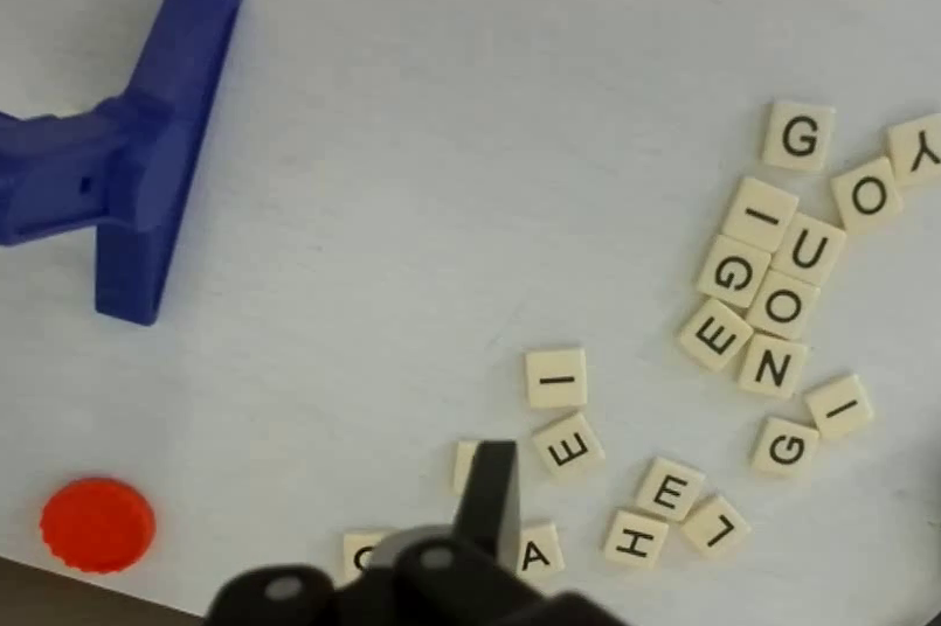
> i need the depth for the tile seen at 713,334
approximately 268mm
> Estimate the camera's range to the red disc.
approximately 272mm
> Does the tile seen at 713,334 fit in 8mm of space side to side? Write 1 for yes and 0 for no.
0
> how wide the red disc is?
approximately 34mm
